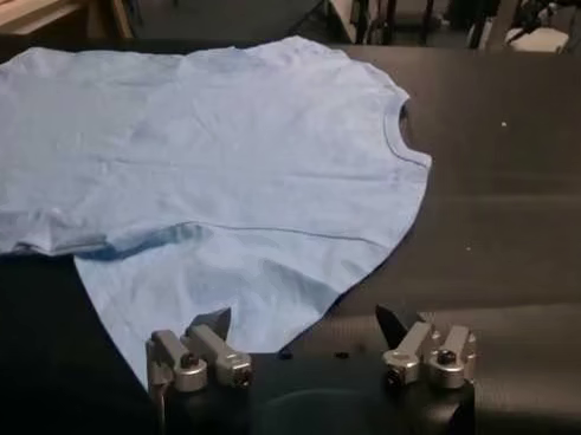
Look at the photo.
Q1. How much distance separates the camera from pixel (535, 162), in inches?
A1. The depth is 15.2 inches.

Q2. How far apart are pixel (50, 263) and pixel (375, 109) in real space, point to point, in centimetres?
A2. It's about 36.4 centimetres.

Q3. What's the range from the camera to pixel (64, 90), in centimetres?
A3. Roughly 49.6 centimetres from the viewpoint.

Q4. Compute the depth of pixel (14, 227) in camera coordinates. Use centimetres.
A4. Somewhere near 30.9 centimetres.

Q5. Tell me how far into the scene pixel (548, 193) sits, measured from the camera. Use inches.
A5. Pixel (548, 193) sits about 13.8 inches away.

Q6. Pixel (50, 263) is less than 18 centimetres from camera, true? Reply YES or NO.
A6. NO

